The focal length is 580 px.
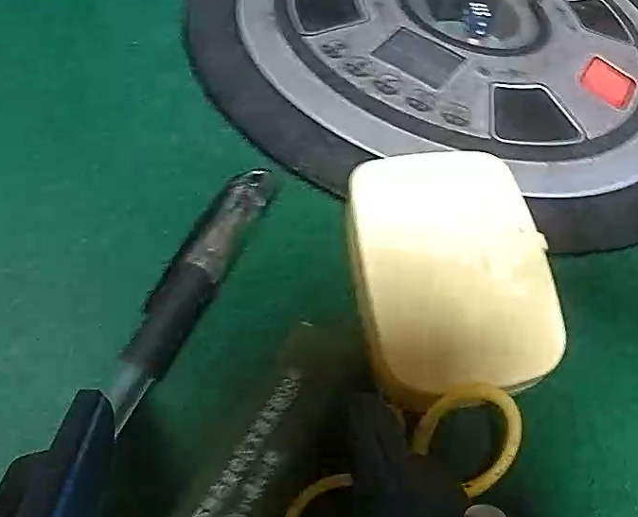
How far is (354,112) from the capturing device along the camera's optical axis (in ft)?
0.602

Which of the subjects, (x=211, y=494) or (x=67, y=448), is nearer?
(x=67, y=448)

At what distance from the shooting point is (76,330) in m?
0.141

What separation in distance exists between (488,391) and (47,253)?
0.122 meters

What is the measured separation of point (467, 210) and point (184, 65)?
116 mm

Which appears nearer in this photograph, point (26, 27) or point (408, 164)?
point (408, 164)

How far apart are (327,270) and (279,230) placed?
18 mm

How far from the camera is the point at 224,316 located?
0.146 meters

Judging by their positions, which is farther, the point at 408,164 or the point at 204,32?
the point at 204,32

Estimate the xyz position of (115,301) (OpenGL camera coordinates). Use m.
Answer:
(-0.053, -0.011, -0.146)

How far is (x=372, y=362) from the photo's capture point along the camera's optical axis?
0.128 meters

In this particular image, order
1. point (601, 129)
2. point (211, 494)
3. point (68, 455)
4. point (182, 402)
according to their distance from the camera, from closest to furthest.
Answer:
1. point (68, 455)
2. point (211, 494)
3. point (182, 402)
4. point (601, 129)

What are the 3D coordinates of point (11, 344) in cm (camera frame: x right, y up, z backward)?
(-8.0, -2.3, -13.7)

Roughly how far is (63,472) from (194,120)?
126mm

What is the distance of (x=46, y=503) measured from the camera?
0.076 meters

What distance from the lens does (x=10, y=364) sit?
0.440ft

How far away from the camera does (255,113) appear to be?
0.182m

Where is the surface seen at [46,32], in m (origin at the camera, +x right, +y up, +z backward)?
(-0.109, 0.094, -0.207)

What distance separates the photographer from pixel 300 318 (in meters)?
0.147

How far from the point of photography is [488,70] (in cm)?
19.8

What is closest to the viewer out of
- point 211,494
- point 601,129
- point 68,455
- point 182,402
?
point 68,455

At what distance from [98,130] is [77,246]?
0.045m

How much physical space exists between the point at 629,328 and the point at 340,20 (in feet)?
0.487
